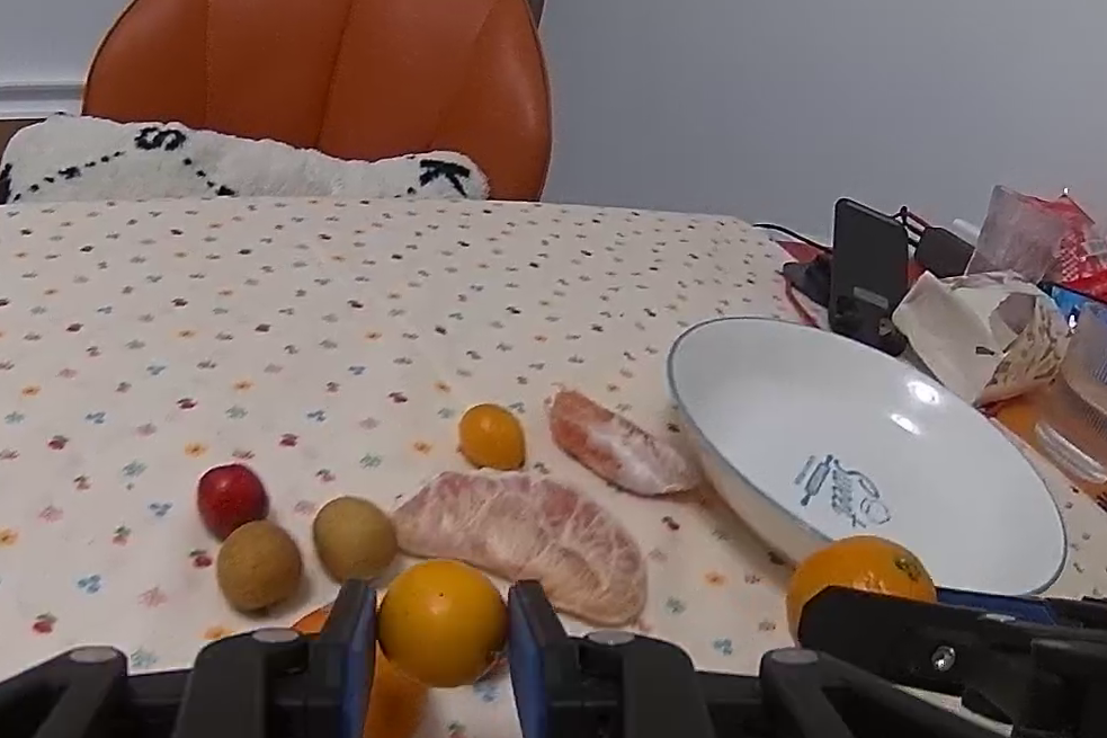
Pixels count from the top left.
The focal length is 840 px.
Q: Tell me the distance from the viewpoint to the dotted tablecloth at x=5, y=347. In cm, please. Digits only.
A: 33.1
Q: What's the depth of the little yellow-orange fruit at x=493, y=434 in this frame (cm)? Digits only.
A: 32.1
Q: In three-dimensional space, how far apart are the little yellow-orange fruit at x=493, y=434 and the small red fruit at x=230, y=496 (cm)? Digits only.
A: 10.8
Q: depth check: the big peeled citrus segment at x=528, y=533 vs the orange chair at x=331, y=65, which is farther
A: orange chair
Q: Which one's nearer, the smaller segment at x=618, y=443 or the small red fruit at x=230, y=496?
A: small red fruit
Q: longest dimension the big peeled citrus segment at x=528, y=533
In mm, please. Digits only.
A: 84
